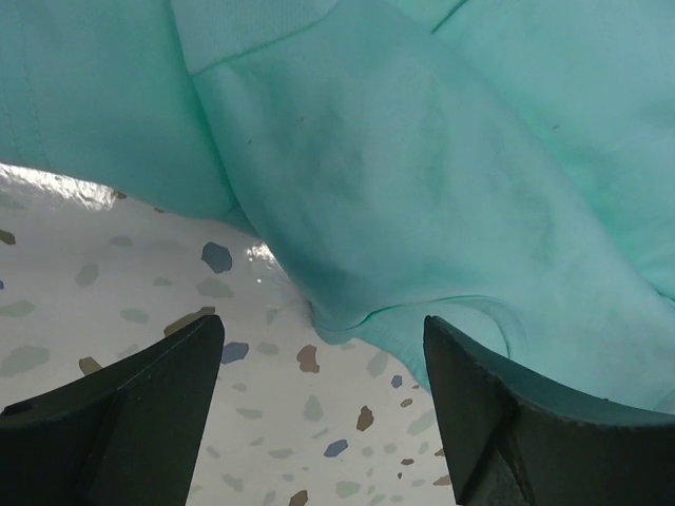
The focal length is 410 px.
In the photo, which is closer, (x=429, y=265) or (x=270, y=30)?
(x=270, y=30)

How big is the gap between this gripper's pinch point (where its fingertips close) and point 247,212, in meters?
0.06

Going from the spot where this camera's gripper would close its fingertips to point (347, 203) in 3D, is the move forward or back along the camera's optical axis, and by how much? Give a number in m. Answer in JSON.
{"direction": "forward", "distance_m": 0.025}

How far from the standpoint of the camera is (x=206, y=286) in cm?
18.6

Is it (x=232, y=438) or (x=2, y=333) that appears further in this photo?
(x=232, y=438)

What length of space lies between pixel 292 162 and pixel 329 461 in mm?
188

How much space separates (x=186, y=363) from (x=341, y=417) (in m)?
0.15

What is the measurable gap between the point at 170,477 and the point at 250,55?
137 mm

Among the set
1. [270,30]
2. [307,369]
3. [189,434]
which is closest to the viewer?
[189,434]

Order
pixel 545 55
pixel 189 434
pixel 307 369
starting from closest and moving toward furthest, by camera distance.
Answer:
pixel 189 434
pixel 545 55
pixel 307 369

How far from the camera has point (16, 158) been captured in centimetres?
14.5

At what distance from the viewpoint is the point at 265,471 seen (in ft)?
0.79

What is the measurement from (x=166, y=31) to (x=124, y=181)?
0.188 ft

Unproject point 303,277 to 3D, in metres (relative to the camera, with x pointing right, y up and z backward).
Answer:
(-0.018, -0.010, -0.185)

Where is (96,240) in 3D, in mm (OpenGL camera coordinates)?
(-100, 6, -164)

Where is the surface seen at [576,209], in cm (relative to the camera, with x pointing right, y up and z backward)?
(12.5, 2.5, -22.0)

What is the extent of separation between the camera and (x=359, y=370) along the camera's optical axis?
0.771 ft

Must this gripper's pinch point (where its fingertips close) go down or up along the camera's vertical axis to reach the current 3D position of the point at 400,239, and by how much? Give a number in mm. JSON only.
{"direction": "up", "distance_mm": 32}

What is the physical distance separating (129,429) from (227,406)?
140 mm

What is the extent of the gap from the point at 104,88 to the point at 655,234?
1.048ft

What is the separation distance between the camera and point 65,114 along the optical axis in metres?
0.14

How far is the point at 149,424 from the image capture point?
91mm

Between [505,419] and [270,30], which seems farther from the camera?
[270,30]

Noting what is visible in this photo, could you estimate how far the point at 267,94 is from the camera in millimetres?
154

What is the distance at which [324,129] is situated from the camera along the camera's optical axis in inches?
6.35

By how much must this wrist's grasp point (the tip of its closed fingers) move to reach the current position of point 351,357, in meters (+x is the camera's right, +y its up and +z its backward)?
(0.012, -0.032, -0.082)

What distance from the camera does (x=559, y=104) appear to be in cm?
20.1
